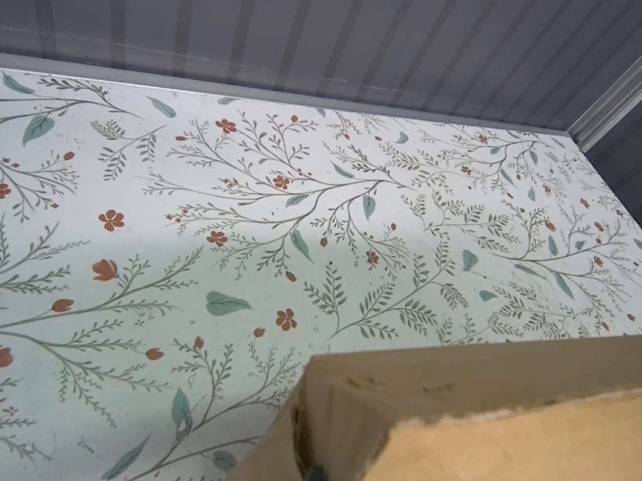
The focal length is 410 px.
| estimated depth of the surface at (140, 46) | 16.1 inches |
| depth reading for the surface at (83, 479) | 8.2 inches |
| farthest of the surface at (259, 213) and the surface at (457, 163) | the surface at (457, 163) |
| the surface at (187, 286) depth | 11.4 inches |
